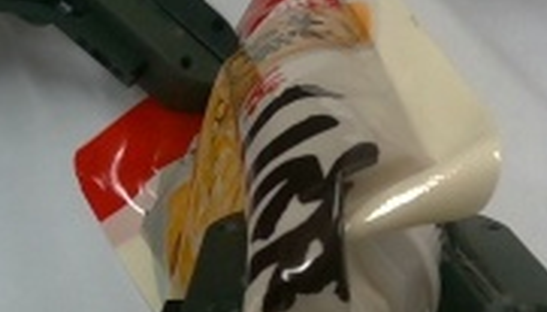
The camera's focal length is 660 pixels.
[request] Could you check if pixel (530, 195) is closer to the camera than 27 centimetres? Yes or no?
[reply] Yes.
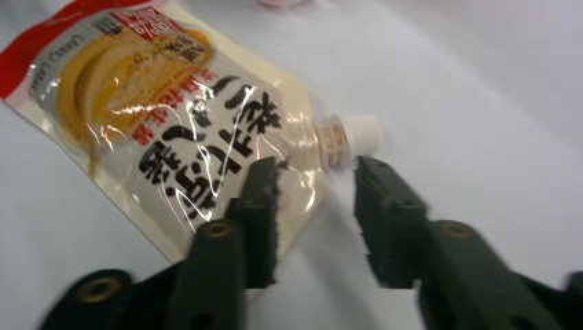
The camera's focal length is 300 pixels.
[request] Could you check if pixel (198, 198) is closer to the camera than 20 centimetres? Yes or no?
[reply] Yes.
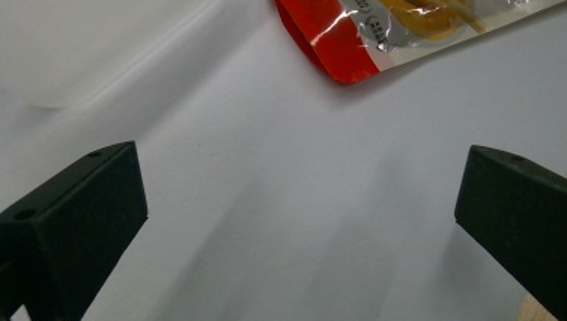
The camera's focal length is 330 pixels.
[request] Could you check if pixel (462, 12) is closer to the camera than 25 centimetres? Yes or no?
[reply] Yes.
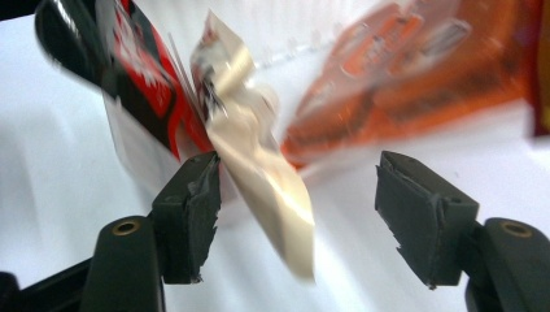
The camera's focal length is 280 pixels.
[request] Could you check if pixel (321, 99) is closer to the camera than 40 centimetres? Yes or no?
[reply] Yes.
